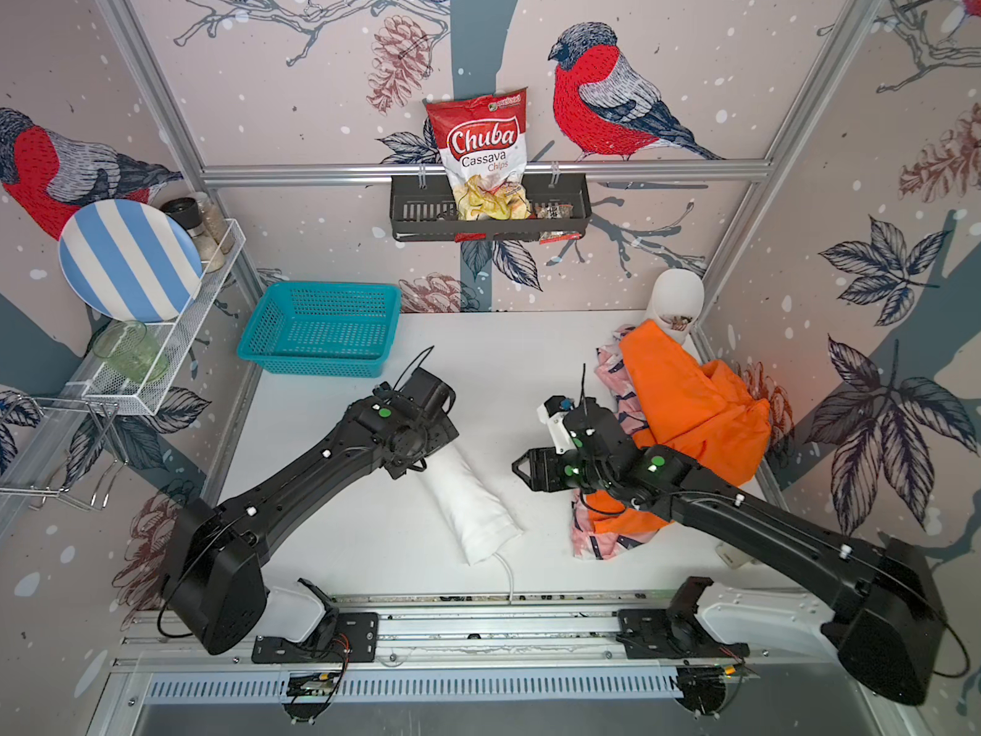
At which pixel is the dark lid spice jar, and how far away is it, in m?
(184, 209), 0.805 m
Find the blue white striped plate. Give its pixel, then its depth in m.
(134, 262), 0.745 m
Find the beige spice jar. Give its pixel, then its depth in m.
(215, 241), 0.869 m
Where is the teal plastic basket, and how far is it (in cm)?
(339, 330), 121.4 cm
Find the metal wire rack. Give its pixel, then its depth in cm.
(72, 448), 67.1 cm
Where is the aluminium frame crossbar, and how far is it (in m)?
(207, 170), 0.940 m
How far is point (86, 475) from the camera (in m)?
0.69
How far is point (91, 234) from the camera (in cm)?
69.8
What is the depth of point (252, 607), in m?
0.44
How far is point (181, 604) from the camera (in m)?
0.43
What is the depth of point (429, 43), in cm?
80.4
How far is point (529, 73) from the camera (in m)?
0.84
